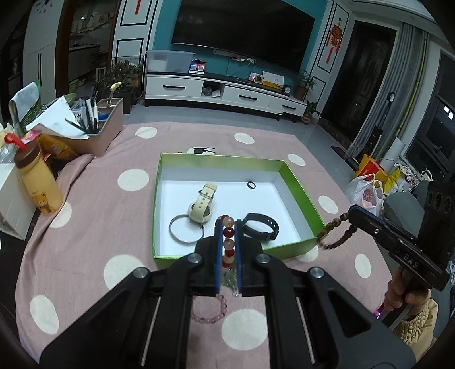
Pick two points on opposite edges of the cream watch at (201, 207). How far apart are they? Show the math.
Physical size ≈ 7.2 cm
Edge pixels: (197, 222), (208, 182)
Size in the image = √((208 - 197)² + (222 - 182)²) = 41 px
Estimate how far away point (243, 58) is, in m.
1.752
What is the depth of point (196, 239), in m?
0.278
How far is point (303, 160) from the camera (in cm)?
58.3
